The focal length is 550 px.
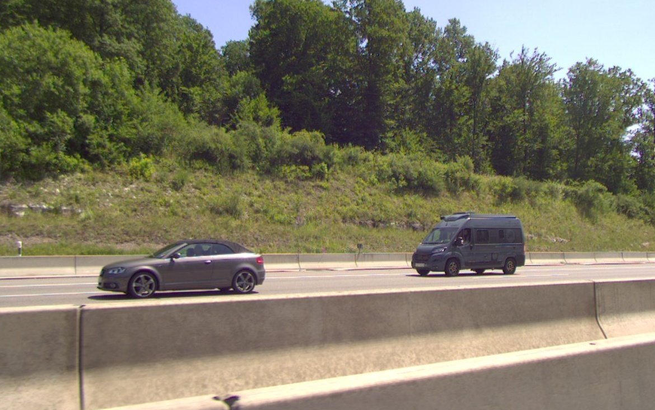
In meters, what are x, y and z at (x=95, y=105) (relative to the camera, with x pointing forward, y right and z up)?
(34.27, -14.30, 5.85)

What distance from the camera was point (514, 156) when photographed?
66.1 metres

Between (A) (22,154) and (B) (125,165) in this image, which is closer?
(A) (22,154)

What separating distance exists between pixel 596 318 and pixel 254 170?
33.5m

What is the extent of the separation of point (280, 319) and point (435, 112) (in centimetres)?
7160

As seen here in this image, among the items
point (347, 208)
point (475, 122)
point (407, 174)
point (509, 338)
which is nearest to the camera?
point (509, 338)

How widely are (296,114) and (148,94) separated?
21778 millimetres

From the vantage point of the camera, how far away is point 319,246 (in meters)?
32.7

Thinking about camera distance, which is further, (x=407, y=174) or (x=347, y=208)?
(x=407, y=174)

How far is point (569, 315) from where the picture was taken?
21.9 feet

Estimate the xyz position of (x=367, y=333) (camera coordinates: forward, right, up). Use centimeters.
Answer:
(514, 38, -117)

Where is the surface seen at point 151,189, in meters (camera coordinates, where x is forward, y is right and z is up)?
(32.97, -10.50, 0.88)

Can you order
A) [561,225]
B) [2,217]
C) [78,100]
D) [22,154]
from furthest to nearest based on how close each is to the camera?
1. [561,225]
2. [78,100]
3. [22,154]
4. [2,217]

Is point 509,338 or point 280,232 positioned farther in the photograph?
point 280,232

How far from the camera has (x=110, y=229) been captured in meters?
28.4

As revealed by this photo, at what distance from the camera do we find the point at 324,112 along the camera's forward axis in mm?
55321

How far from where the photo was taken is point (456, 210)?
44187mm

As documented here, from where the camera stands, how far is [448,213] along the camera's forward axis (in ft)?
139

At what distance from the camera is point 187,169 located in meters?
36.2

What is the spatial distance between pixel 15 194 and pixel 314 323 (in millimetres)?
28247

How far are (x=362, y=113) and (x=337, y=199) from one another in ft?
65.3

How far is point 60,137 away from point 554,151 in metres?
62.8

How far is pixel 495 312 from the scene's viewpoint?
6.09 meters
